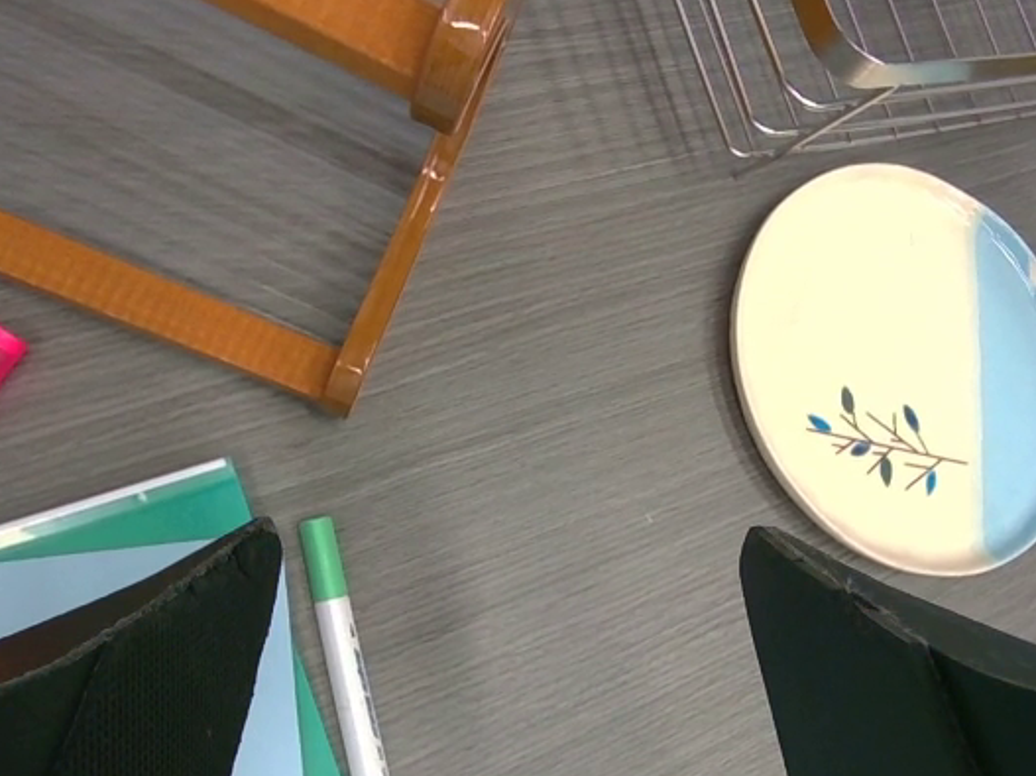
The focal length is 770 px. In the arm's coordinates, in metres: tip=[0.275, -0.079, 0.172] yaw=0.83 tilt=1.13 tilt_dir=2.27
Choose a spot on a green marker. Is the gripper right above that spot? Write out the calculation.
Green marker: pixel (360, 733)
Going straight down, the gripper lands at: (413, 584)
Error right in the picture: about -0.019 m
Error up in the picture: about -0.054 m
Picture right, in the arm's axes = (cos(yaw), sin(yaw)) = (cos(0.83), sin(0.83)) = (0.675, 0.738)
Picture up, in the arm's axes = (-sin(yaw), cos(yaw)) = (-0.738, 0.675)
Move = error right * picture right + error up * picture up = -0.019 * (0.675, 0.738) + (-0.054) * (-0.738, 0.675) = (0.027, -0.050) m
New position = tip + move = (0.275, -0.079) + (0.027, -0.050) = (0.302, -0.129) m
Distance to move = sqrt(0.027^2 + (-0.050)^2) = 0.057 m
Lined up (within 0.02 m)? 0.057 >= 0.02, so no
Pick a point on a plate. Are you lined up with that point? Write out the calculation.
Plate: pixel (911, 362)
Going straight down, the gripper lands at: (413, 584)
Error right in the picture: about 0.241 m
Error up in the picture: about 0.109 m
Picture right, in the arm's axes = (cos(yaw), sin(yaw)) = (cos(0.83), sin(0.83)) = (0.675, 0.738)
Picture up, in the arm's axes = (-sin(yaw), cos(yaw)) = (-0.738, 0.675)
Move = error right * picture right + error up * picture up = 0.241 * (0.675, 0.738) + 0.109 * (-0.738, 0.675) = (0.082, 0.251) m
New position = tip + move = (0.275, -0.079) + (0.082, 0.251) = (0.357, 0.172) m
Distance to move = sqrt(0.082^2 + 0.251^2) = 0.264 m
Lined up (within 0.02 m)? 0.264 >= 0.02, so no
